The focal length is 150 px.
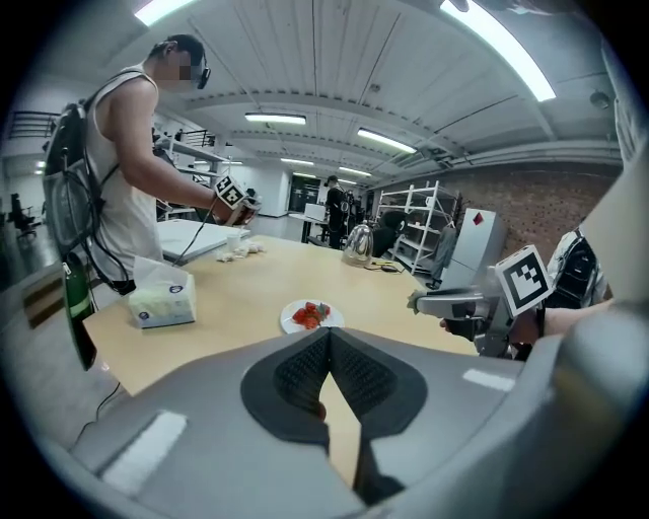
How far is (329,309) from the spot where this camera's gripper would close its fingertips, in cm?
27.6

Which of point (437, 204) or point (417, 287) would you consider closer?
point (417, 287)

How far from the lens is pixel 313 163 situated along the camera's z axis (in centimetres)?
460.1

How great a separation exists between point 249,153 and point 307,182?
2399mm

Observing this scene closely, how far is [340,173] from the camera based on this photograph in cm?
479.5

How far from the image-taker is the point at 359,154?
3729mm

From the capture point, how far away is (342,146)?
3638 mm

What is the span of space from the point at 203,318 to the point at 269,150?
5.870 meters

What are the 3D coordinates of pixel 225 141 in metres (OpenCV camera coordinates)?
(-2.733, -3.063, 3.128)

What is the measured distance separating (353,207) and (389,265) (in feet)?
5.554

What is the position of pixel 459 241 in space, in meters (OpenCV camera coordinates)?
(2.028, -0.192, 1.898)

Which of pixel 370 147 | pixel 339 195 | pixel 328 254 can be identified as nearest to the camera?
pixel 328 254

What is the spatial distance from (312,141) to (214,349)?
4660mm

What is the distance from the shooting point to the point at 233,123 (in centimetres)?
270.5

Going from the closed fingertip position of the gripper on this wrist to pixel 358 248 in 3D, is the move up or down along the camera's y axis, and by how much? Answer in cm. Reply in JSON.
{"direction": "up", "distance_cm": 8.1}

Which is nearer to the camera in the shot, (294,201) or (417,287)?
(417,287)

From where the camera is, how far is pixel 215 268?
0.482m

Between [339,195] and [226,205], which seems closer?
[226,205]

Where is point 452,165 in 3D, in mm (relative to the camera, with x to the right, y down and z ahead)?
(2596, -1831, 2356)

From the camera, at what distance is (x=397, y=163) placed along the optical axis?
363.8 centimetres

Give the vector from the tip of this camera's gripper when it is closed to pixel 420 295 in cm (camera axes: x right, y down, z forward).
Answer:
(14.5, 1.4, 11.3)

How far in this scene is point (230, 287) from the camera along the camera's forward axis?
1.335 feet

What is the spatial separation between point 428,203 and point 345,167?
118.16 inches

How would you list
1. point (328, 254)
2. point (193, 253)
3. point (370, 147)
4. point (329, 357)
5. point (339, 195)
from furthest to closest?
point (370, 147) > point (339, 195) > point (328, 254) > point (193, 253) > point (329, 357)

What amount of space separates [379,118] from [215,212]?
2876mm

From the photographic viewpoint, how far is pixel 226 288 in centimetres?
39.6

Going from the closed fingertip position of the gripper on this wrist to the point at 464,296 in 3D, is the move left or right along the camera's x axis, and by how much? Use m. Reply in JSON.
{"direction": "right", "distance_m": 0.180}
